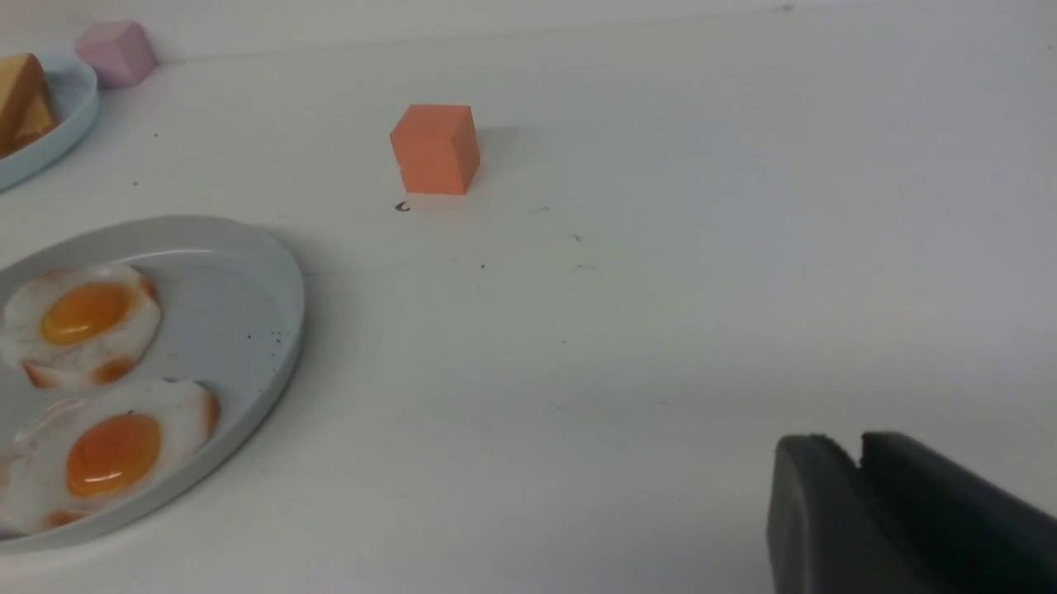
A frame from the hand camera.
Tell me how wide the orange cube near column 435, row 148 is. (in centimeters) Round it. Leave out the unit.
5
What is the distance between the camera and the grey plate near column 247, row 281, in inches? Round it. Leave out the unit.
15
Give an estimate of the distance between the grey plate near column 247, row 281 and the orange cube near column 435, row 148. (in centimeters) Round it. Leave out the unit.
12
